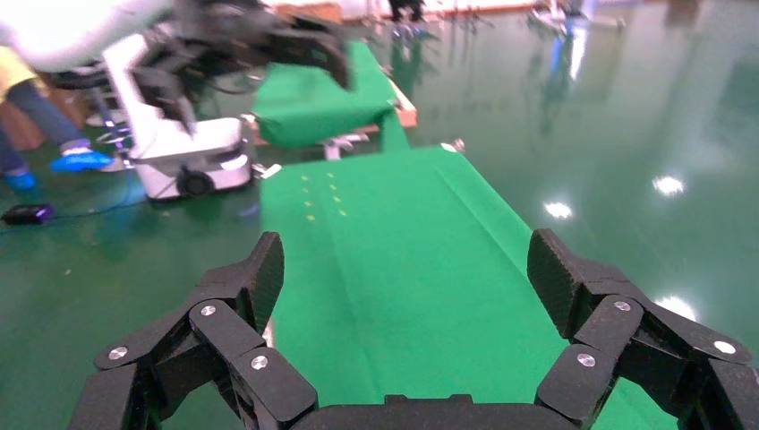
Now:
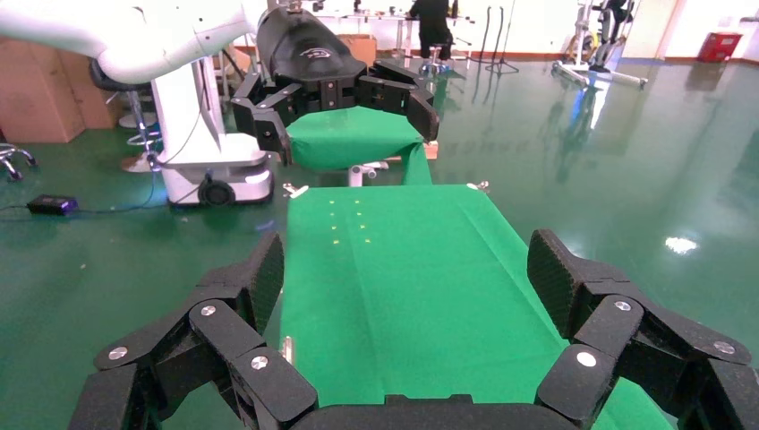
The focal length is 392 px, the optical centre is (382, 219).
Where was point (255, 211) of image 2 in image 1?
[237, 198]
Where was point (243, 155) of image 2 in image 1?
[217, 142]
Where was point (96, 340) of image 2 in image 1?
[89, 344]
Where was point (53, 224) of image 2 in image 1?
[32, 233]
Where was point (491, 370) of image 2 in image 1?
[475, 330]
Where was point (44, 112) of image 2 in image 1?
[6, 119]
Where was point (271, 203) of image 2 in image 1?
[252, 188]
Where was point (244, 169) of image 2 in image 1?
[220, 156]
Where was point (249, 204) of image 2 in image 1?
[230, 191]
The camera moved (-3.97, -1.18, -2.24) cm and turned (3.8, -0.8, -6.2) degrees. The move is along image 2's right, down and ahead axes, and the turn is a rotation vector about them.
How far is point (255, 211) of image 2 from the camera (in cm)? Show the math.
In image 1: (237, 198)
Lens distortion: small
Corrected for the turn = (237, 198) rotated by (-3.8, 0.8, 6.2) degrees = (245, 209)
Shift in x = 245 - 255 = -10 px
Pixels from centre = 245 - 382 = -137 px
Depth = (focal length · move right - pixels from centre · move ahead) / shift = (392 · (-3.97) - (-137) · (-2.24)) / (-10) = (-1556.24 - 306.88) / (-10) = -1863.12 / (-10) = 186.3 cm
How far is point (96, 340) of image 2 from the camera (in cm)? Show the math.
In image 1: (89, 344)
Lens distortion: small
Corrected for the turn = (89, 344) rotated by (-3.8, 0.8, 6.2) degrees = (78, 339)
Shift in x = 78 - 96 = -18 px
Pixels from centre = 78 - 382 = -304 px
Depth = (focal length · move right - pixels from centre · move ahead) / shift = (392 · (-3.97) - (-304) · (-2.24)) / (-18) = (-1556.24 - 680.96) / (-18) = -2237.2 / (-18) = 124.3 cm
